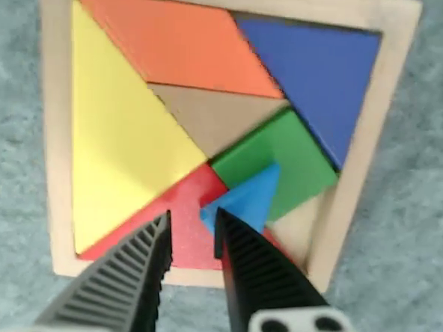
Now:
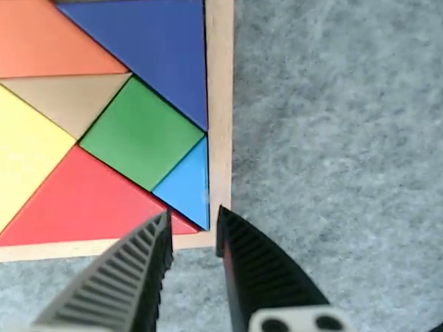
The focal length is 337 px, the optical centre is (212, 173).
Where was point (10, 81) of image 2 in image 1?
[162, 87]
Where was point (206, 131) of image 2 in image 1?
[339, 171]
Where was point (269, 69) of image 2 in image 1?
[411, 118]
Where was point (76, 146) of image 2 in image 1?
[206, 165]
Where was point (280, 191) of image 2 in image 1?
[386, 246]
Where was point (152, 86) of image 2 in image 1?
[301, 115]
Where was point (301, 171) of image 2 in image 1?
[415, 227]
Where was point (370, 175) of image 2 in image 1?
out of view
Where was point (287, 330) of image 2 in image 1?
on the gripper
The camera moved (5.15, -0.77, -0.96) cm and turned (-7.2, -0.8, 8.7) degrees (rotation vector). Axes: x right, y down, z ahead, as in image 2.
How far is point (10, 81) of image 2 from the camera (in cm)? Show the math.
In image 1: (162, 87)
Lens distortion: small
Without the rotation = (162, 87) rotated by (7.2, 0.8, -8.7) degrees = (149, 49)
Parallax in x = 149 - 10 = 139 px
Pixels from centre = 149 - 212 = -63 px
Depth = (focal length * move right - pixels from centre * move ahead) / parallax = (337 * 5.15 - (-63) * (-0.96)) / 139 = (1735.55 - 60.48) / 139 = 1675.07 / 139 = 12.1 cm
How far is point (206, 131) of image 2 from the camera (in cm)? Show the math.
In image 1: (339, 171)
Lens distortion: small
Without the rotation = (339, 171) rotated by (7.2, 0.8, -8.7) degrees = (341, 108)
Parallax in x = 341 - 206 = 135 px
Pixels from centre = 341 - 212 = 129 px
Depth = (focal length * move right - pixels from centre * move ahead) / parallax = (337 * 5.15 - 129 * (-0.96)) / 135 = (1735.55 - (-123.84)) / 135 = 1859.39 / 135 = 13.8 cm
